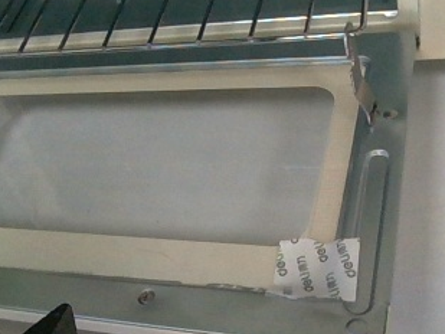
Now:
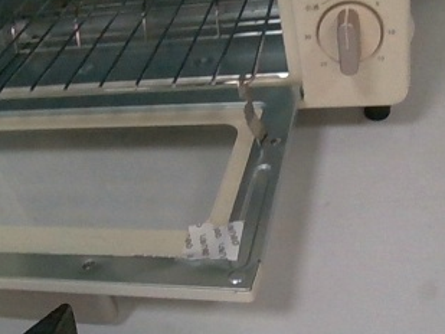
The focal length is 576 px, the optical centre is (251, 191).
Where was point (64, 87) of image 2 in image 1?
[105, 36]
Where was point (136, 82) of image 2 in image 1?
[199, 28]
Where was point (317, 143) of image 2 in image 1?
[431, 100]
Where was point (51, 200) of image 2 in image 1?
[102, 182]
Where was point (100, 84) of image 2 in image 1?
[151, 31]
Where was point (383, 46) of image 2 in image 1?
out of view
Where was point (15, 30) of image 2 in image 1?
out of view
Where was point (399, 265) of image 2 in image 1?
out of view
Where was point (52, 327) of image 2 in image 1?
on the gripper
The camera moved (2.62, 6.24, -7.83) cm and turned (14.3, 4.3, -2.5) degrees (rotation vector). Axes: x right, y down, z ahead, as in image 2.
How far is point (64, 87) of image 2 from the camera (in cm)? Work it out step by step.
Match in image 1: (105, 36)
Lens distortion: small
Corrected for the turn = (105, 36) rotated by (-14.3, -4.3, 2.5) degrees = (68, 175)
Disparity in y = 175 - 87 = 88 px
Pixels from centre = 175 - 191 = -16 px
Depth = (focal length * move down - pixels from centre * move ahead) / disparity = (576 * 6.24 - (-16) * (-7.83)) / 88 = (3594.24 - 125.28) / 88 = 3468.96 / 88 = 39.4 cm
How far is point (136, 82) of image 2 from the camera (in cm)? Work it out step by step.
Match in image 1: (199, 28)
Lens distortion: small
Corrected for the turn = (199, 28) rotated by (-14.3, -4.3, 2.5) degrees = (162, 172)
Disparity in y = 172 - 82 = 90 px
Pixels from centre = 172 - 191 = -19 px
Depth = (focal length * move down - pixels from centre * move ahead) / disparity = (576 * 6.24 - (-19) * (-7.83)) / 90 = (3594.24 - 148.77) / 90 = 3445.47 / 90 = 38.3 cm
